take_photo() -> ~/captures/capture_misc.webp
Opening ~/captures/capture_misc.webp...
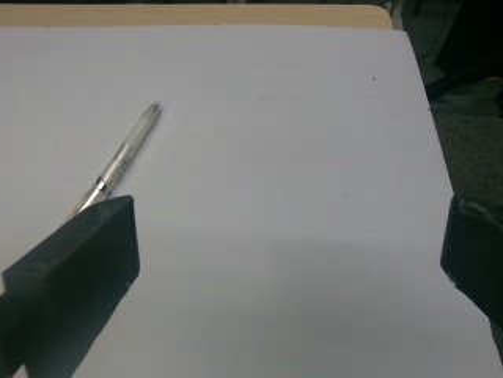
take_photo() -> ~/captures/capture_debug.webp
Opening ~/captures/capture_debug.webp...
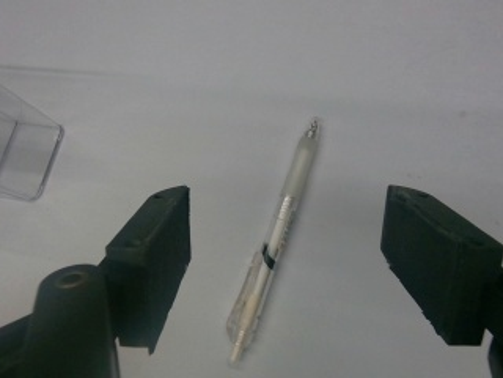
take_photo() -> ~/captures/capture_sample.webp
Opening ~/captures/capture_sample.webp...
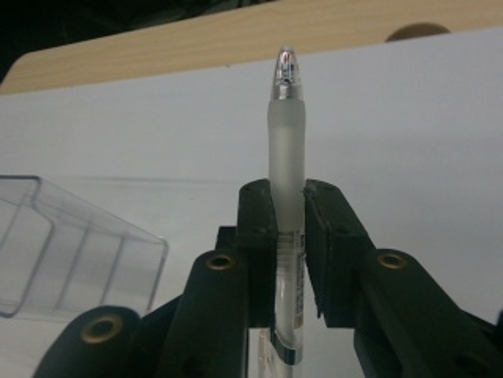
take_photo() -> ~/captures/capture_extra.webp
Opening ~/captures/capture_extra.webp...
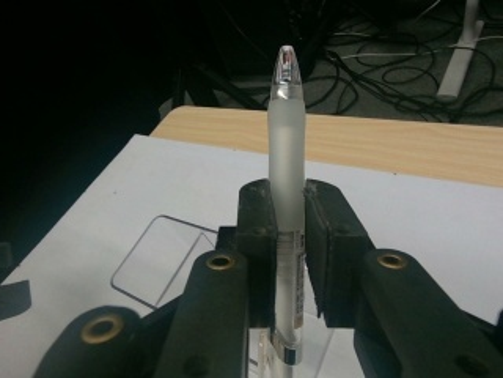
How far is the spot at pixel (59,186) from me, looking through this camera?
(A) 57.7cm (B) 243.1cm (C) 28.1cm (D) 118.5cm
D
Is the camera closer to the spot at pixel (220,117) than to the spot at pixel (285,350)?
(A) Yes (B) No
B
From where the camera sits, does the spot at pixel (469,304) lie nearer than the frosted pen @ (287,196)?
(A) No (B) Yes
A
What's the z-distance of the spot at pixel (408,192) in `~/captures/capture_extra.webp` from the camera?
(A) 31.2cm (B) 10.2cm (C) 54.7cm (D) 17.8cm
A
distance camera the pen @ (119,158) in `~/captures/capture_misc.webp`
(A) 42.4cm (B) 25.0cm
B
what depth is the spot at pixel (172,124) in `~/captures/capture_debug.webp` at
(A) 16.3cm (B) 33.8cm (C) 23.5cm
C
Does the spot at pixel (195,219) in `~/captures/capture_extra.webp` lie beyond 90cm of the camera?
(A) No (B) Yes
A
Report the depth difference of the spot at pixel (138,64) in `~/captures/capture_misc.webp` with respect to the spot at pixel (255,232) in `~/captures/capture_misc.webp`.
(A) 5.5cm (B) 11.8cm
B
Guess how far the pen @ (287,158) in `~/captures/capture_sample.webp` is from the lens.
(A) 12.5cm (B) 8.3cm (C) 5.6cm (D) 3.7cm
B
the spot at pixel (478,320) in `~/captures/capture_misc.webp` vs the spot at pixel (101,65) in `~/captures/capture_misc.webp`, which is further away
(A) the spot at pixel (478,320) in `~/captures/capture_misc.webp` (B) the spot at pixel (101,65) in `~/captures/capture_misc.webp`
B
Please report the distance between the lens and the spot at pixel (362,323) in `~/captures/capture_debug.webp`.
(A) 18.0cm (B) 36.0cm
A
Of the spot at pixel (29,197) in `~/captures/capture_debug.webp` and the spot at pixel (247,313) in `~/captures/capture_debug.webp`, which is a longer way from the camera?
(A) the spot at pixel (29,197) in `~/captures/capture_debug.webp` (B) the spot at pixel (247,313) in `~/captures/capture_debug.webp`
A
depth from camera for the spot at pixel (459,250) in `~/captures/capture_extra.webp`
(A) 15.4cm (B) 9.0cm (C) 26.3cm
C
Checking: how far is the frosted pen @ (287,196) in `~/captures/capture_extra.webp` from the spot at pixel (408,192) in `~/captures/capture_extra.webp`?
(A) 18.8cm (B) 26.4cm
B
